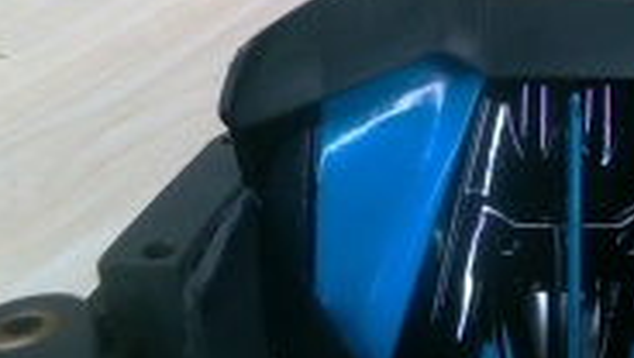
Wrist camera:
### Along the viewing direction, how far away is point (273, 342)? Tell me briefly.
Maybe 81 mm.

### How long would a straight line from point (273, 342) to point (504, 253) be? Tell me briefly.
It's about 26 mm.

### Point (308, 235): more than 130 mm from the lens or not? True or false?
False

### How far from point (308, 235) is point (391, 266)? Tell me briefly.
It comes to 9 mm.

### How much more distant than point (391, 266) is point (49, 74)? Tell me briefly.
183 mm more distance.

